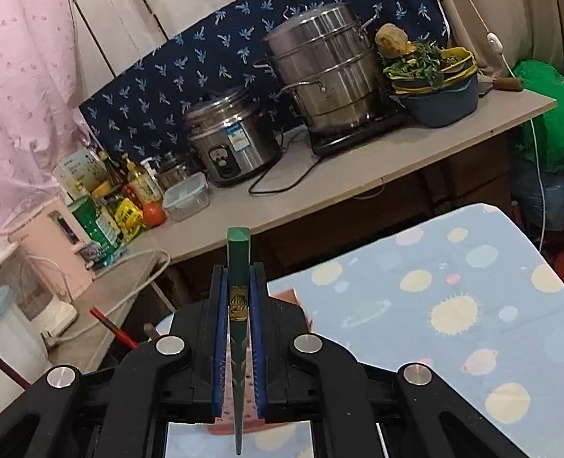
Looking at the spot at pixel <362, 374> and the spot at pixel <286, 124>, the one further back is the spot at pixel <286, 124>.
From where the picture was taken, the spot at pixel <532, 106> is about 25.2 in away.
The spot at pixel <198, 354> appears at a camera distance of 3.1 in.
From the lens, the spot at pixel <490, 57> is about 36.0 in away.
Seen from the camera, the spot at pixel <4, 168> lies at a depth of 31.8 in.
